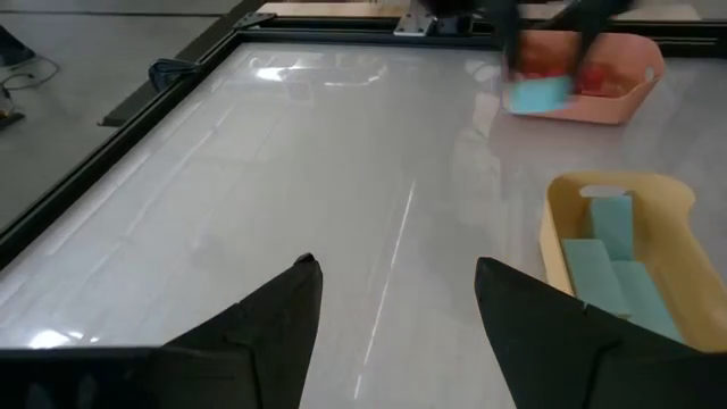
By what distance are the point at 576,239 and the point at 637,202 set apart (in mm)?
50

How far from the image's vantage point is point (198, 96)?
53.1cm

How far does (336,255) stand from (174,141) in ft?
0.939

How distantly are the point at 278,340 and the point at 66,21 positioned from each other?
4.164m

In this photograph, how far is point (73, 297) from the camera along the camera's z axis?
12.56 inches

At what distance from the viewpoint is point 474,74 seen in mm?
489

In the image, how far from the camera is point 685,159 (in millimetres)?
355

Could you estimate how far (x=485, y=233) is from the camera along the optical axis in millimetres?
320

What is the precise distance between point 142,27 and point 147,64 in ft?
2.144

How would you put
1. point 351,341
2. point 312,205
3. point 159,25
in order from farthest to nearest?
point 159,25, point 312,205, point 351,341

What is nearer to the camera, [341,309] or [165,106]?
[341,309]

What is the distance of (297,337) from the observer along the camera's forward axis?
8.1 cm

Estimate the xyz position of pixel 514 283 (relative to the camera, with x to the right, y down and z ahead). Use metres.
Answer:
(0.035, 0.018, 0.086)

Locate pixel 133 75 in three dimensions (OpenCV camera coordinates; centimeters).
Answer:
(-146.6, -83.3, 229.3)

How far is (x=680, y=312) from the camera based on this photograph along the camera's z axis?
249mm

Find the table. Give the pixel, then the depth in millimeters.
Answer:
(284,148), 430 millimeters

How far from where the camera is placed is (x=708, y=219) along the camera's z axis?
307 millimetres

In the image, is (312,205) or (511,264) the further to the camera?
(312,205)
